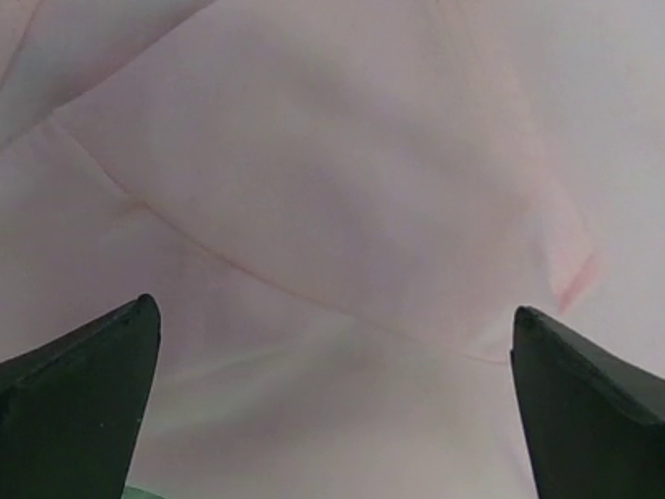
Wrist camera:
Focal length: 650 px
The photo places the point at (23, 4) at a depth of 15.7 cm.
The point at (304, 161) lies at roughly 19.6 cm from the camera.
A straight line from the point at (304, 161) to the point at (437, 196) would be 5.0 cm long.
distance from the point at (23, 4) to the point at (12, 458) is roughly 11.5 cm
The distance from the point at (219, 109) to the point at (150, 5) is 3.2 cm.
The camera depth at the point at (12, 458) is 9.1 cm.
